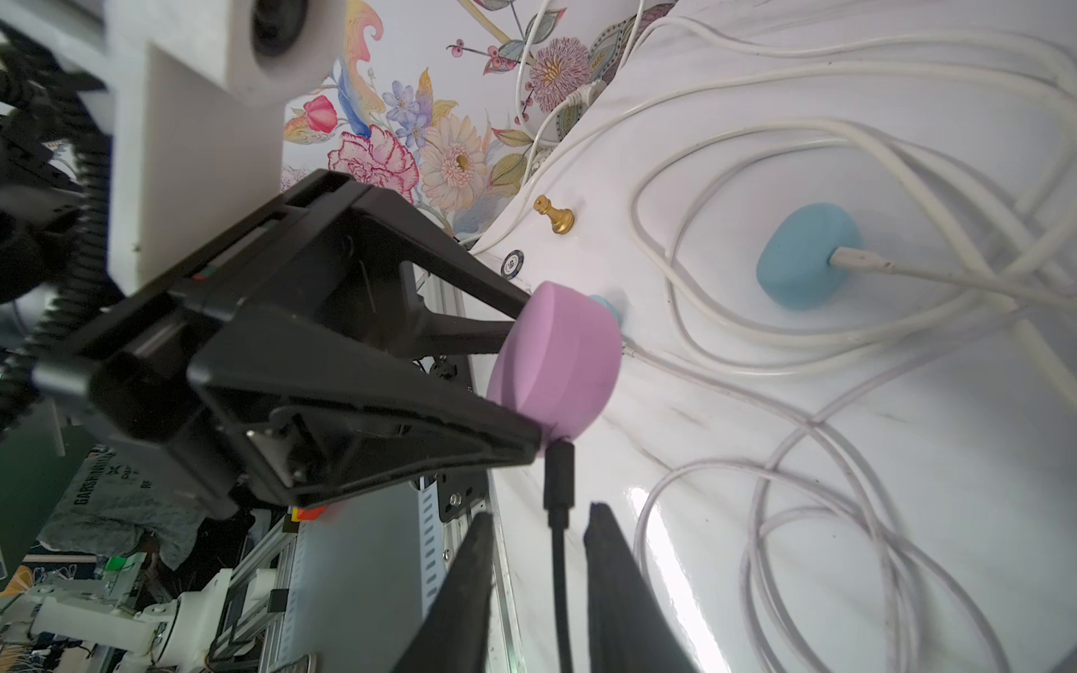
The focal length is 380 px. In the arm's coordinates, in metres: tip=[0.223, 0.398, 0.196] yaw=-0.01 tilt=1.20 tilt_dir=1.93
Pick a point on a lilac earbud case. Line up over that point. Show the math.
Lilac earbud case: pixel (553, 368)
Where the gripper would land: (751, 569)
Offset right in the picture ~ 0.023 m (measured parallel to the ground, though from here the point appears left of the landing spot)
Offset up in the picture ~ 0.031 m
Picture right, in the arm's axes = (cos(yaw), sin(yaw)) = (cos(-0.01), sin(-0.01)) = (1.000, -0.010)
Picture up, in the arm's axes = (-sin(yaw), cos(yaw)) = (0.010, 1.000)
Move = offset right * picture right + offset up * picture up = 0.023 * (1.000, -0.010) + 0.031 * (0.010, 1.000) = (0.023, 0.031) m
Goal = tip + move = (0.223, 0.398) + (0.023, 0.031) = (0.246, 0.429) m
Length of the move = sqrt(0.023**2 + 0.031**2) = 0.039 m
Lined up already (within 0.02 m)? 0.039 >= 0.02, so no
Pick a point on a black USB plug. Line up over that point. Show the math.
Black USB plug: pixel (559, 472)
Where the gripper would land: (751, 569)
Offset right in the picture ~ 0.012 m (measured parallel to the ground, though from here the point appears left of the landing spot)
Offset up in the picture ~ 0.013 m
Picture right, in the arm's axes = (cos(yaw), sin(yaw)) = (cos(-0.01), sin(-0.01)) = (1.000, -0.010)
Picture up, in the arm's axes = (-sin(yaw), cos(yaw)) = (0.010, 1.000)
Move = offset right * picture right + offset up * picture up = 0.012 * (1.000, -0.010) + 0.013 * (0.010, 1.000) = (0.012, 0.013) m
Goal = tip + move = (0.223, 0.398) + (0.012, 0.013) = (0.235, 0.411) m
Length of the move = sqrt(0.012**2 + 0.013**2) = 0.018 m
Lined up already (within 0.02 m)? 0.018 < 0.02, so yes
